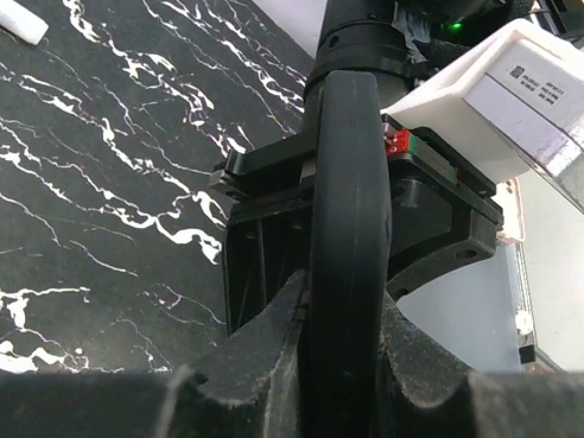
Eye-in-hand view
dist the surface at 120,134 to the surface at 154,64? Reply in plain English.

About 9.9 cm, straight-line.

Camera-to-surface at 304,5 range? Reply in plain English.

I'd say 69.9 cm.

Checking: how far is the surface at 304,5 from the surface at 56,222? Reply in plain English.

About 47.3 cm.

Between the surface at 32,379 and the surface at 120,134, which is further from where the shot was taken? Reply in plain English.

the surface at 120,134

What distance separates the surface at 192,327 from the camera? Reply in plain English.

41.8 cm or so.

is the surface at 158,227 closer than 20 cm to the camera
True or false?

False.

